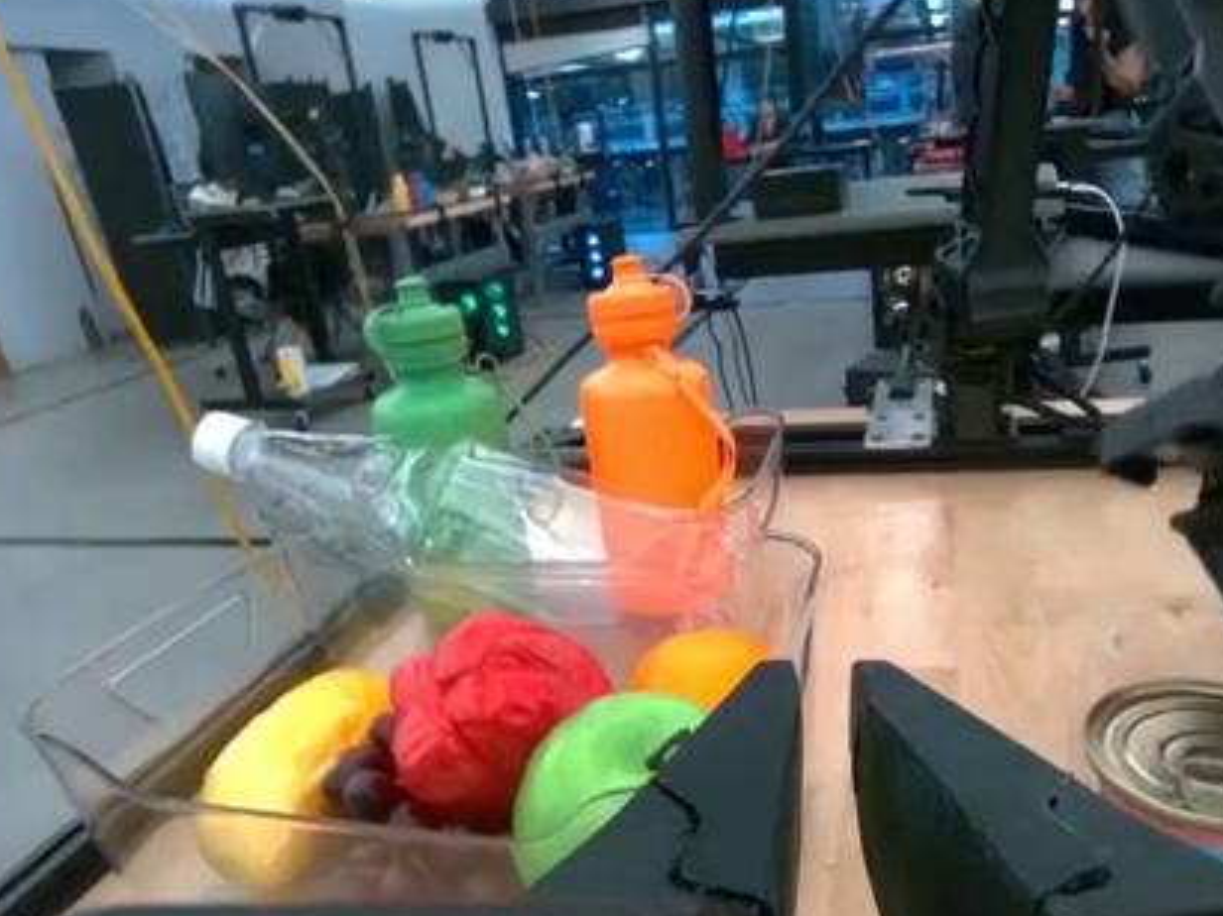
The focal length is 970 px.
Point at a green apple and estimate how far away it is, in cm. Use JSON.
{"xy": [596, 756], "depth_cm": 29.5}
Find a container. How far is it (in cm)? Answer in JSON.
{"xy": [135, 721], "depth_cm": 37.8}
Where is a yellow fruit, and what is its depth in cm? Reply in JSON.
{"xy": [266, 771], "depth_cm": 37.7}
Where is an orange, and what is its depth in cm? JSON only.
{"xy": [697, 664], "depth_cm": 37.4}
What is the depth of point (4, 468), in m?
4.348
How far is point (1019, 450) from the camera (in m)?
0.738
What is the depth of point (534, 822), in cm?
29.2
